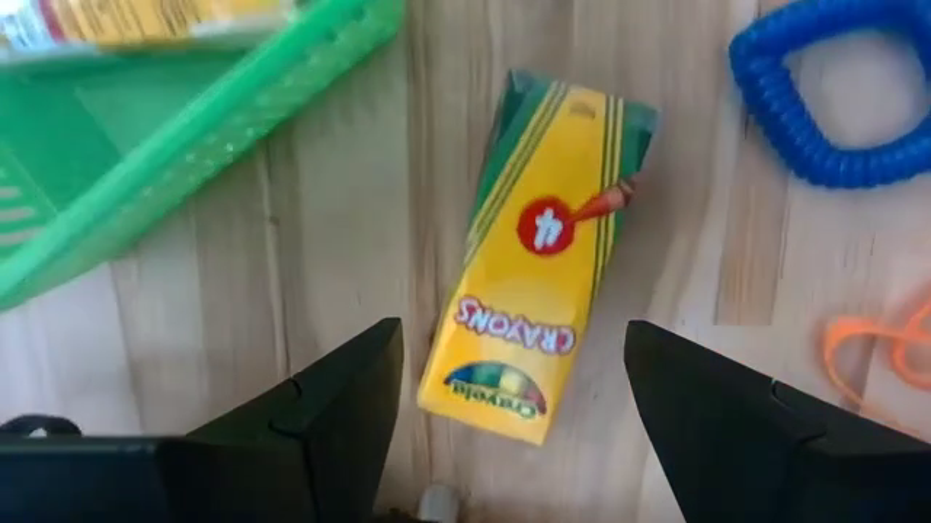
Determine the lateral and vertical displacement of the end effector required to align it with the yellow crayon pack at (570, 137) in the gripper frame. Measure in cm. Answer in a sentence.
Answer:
The gripper should go 1.5 cm to the right and 4.6 cm up.
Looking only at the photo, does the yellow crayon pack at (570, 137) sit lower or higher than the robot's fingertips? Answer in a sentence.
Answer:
In the photo, the yellow crayon pack at (570, 137) appears higher than the robot's fingertips.
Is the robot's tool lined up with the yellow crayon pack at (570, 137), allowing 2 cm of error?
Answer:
No.
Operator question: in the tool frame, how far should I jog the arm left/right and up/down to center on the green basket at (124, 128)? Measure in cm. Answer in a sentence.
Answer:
The sideways and vertical offset from the gripper's axis to the green basket at (124, 128) is 11.3 cm to the left and 4.6 cm up.
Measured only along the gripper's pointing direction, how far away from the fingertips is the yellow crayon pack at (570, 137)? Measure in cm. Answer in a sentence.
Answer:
I'd say 2.1 cm.
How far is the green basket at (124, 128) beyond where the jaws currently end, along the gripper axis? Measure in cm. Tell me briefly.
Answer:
Approximately 4.7 cm.
